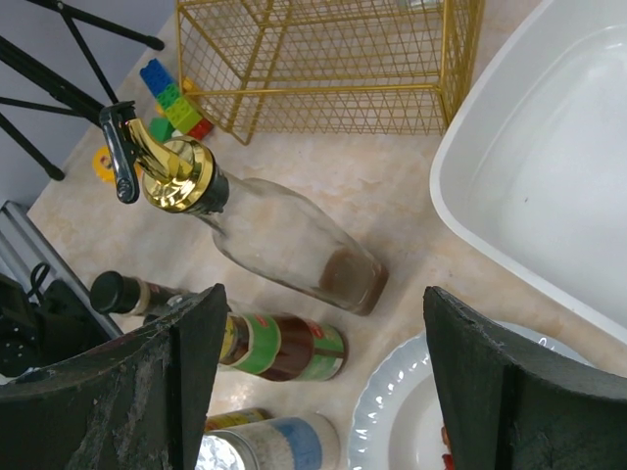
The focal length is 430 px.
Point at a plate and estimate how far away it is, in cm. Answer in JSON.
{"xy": [397, 416], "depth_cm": 34.0}
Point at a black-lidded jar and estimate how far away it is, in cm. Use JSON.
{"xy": [122, 294], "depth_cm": 39.2}
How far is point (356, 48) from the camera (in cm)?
50.4
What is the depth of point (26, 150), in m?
0.568
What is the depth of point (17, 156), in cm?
64.5
